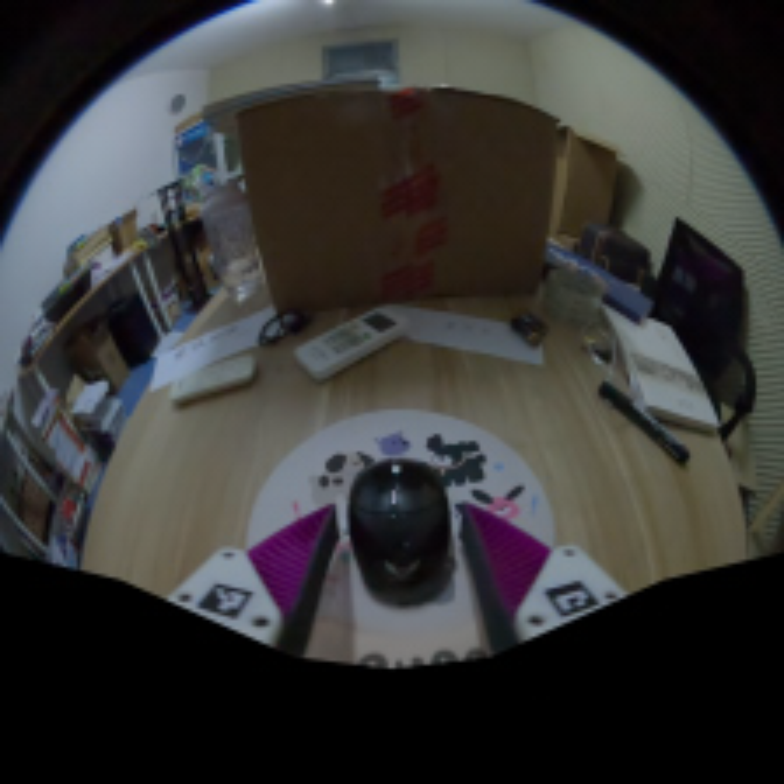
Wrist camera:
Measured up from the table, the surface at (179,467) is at 0.0 cm.
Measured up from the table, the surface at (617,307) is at 2.1 cm.
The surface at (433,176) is 18.9 cm above the table.
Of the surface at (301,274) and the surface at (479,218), the surface at (301,274) is lower.
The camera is 20.9 cm above the table.
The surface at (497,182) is 18.6 cm above the table.
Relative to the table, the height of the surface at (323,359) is 1.9 cm.
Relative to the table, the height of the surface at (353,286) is 4.1 cm.
